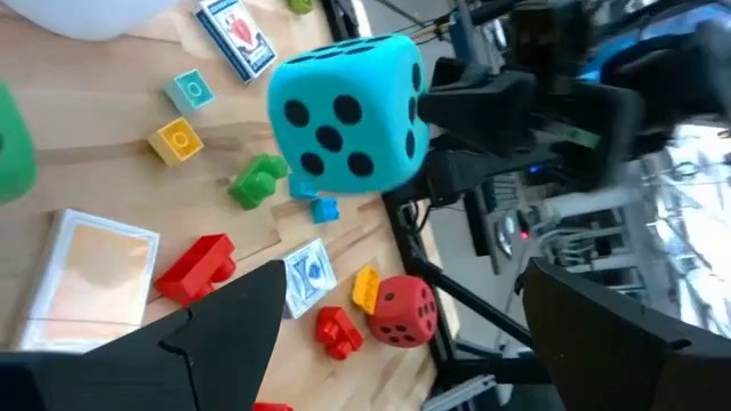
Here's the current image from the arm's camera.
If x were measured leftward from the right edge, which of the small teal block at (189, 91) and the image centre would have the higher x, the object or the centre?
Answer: The object.
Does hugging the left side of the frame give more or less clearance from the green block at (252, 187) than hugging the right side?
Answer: Less.
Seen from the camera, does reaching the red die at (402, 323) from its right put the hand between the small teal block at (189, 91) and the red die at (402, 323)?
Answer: No.
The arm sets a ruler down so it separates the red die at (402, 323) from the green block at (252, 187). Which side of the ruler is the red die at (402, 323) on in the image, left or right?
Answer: Right.
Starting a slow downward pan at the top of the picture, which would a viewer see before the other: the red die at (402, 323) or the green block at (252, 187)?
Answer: The green block.
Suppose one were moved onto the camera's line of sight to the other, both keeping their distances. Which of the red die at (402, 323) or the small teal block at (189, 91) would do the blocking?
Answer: The small teal block.
